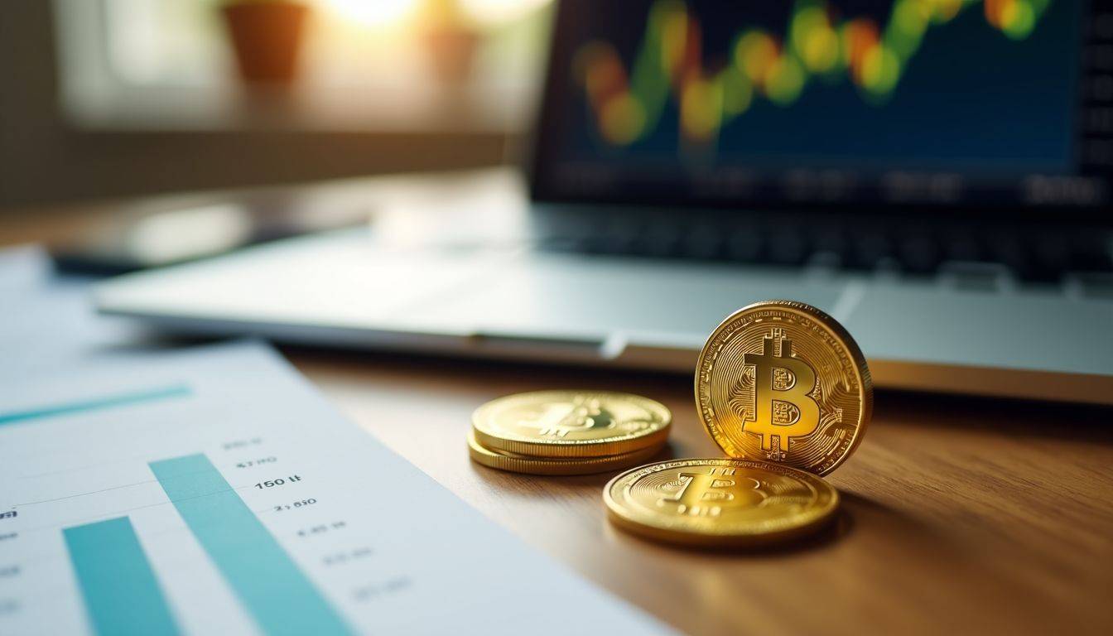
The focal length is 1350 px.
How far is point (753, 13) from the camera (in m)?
0.458
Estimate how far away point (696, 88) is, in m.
0.466
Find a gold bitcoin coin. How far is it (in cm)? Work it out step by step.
Location: (719, 501)
Opposite edges: (604, 499), (837, 503)
Size in the image = sqrt((837 - 604)**2 + (503 - 499)**2) = 233 px
Real size ~ 4.0 cm
Distance from the camera = focal length * real size / size in the image = 1350 * 4.0 / 233 = 23.2 cm
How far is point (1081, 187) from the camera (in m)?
0.395
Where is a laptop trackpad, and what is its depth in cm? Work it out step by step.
Location: (614, 297)
Opposite edges: (407, 310), (840, 287)
Size in the image = sqrt((840 - 407)**2 + (310 - 287)**2) = 434 px
Real size ~ 10.7 cm
Distance from the camera = focal length * real size / size in the image = 1350 * 10.7 / 434 = 33.3 cm
